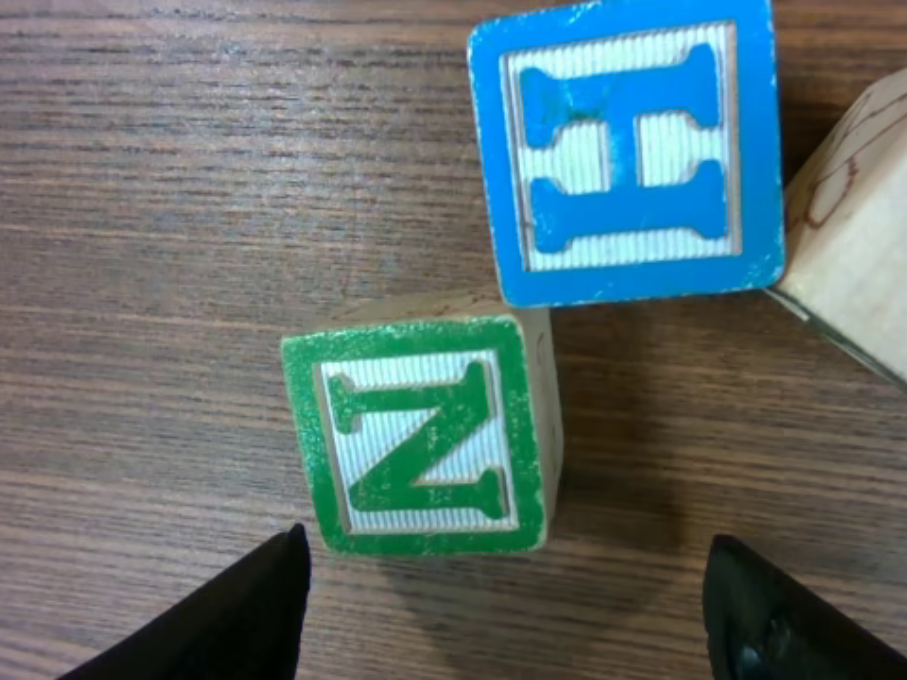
Prompt: I need the offset from my fingertips to the bird cube seen at [628, 85] along my own left/right, up/down and forward/back axes.
[A] right: 1 centimeter, then down: 7 centimeters, then back: 1 centimeter
[B] right: 1 centimeter, then up: 7 centimeters, then back: 1 centimeter
Response: B

